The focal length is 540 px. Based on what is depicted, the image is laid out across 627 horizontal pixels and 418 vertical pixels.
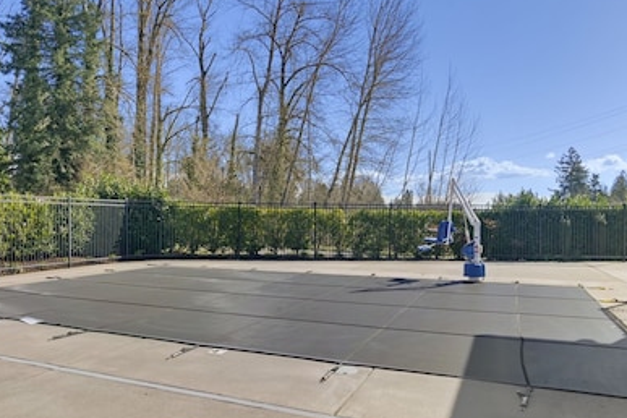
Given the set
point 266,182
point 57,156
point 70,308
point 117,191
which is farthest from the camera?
point 266,182

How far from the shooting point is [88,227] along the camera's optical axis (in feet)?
47.0

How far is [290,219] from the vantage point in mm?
18485

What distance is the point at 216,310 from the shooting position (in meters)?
7.77

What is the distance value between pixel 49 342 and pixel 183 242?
39.6 ft

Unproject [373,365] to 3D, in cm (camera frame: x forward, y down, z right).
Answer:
(504, 145, 54)

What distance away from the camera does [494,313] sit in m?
7.91

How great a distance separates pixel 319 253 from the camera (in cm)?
1888

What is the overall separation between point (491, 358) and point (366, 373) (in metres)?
1.39

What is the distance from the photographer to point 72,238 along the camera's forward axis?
44.8 ft

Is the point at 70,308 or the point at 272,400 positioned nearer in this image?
the point at 272,400

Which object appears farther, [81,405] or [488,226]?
[488,226]

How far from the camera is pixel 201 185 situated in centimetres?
2385

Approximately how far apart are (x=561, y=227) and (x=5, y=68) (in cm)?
2097

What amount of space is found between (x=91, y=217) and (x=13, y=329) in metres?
8.80

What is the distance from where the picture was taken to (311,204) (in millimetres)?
19095

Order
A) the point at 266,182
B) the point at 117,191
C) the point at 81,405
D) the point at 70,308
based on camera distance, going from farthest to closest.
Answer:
the point at 266,182, the point at 117,191, the point at 70,308, the point at 81,405

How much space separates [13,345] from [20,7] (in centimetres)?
1921

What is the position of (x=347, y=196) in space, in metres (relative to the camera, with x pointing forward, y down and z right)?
(27.79, -0.61, 1.65)

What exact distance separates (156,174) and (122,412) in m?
21.2

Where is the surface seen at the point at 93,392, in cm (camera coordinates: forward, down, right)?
(405, 144, -173)

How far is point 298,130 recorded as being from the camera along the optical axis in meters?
26.1

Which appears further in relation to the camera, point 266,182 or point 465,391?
point 266,182
